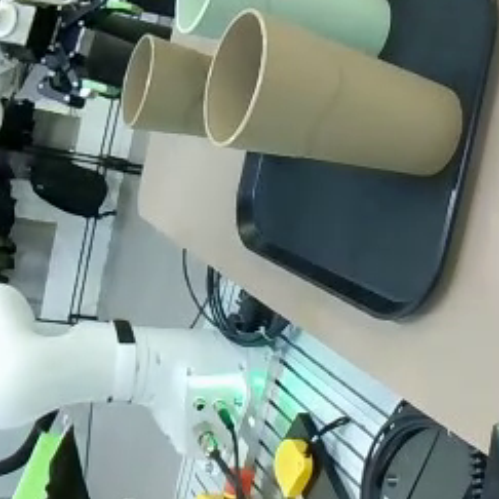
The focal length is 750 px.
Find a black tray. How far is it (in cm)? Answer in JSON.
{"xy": [366, 235], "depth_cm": 57.9}
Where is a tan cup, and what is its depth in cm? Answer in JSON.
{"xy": [292, 93], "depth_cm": 42.2}
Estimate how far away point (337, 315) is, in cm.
59.9
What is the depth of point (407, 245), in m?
0.528
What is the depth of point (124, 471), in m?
3.718
